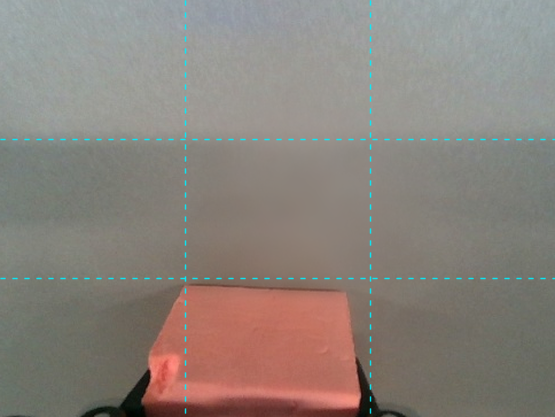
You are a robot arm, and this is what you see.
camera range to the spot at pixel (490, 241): 160 mm
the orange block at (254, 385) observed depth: 117 mm
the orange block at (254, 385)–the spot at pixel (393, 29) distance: 115 mm
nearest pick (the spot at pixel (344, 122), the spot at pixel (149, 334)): the spot at pixel (344, 122)
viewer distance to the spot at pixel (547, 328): 169 mm
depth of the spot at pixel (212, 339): 135 mm
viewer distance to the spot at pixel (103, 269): 170 mm
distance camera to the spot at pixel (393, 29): 142 mm
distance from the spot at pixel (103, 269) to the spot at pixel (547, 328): 173 mm
